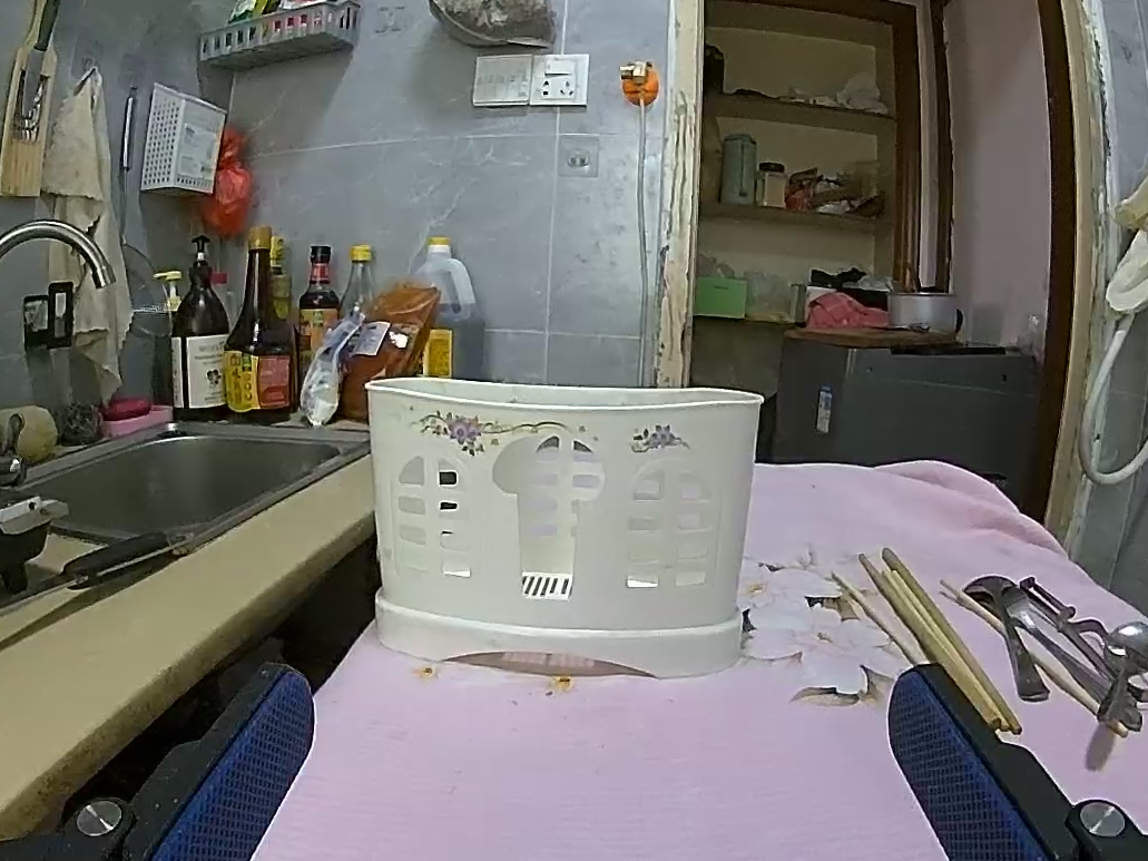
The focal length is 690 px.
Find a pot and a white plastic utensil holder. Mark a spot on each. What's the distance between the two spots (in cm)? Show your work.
Pot: pixel (914, 309), depth ≈ 156.0 cm
White plastic utensil holder: pixel (556, 530), depth ≈ 29.8 cm
Gap across the image ≈ 93.7 cm
Depth gap = 156.0 - 29.8 = 126.2 cm
Distance = sqrt(gap across the image^2 + depth gap^2) = sqrt(93.7^2 + 126.2^2) = 157.2 cm
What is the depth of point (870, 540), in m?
0.506
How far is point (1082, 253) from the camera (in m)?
0.890
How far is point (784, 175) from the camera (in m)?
2.090
